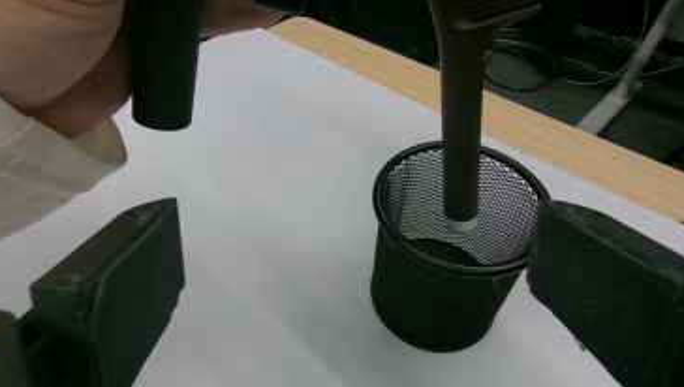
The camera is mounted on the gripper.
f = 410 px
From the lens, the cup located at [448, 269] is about 7.3 inches away.
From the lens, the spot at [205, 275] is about 11.4 inches away.
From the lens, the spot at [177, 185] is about 13.8 inches away.
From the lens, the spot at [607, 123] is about 55.1 inches away.
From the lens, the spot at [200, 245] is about 12.1 inches away.
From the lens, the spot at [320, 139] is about 15.5 inches away.
